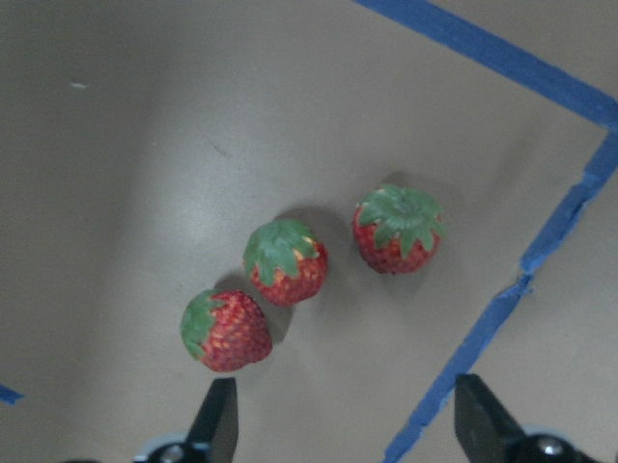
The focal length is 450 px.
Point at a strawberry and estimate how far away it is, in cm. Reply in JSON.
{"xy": [224, 330], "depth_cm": 16.7}
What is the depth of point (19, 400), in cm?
22.6
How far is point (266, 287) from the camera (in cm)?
16.0
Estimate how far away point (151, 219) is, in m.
0.18
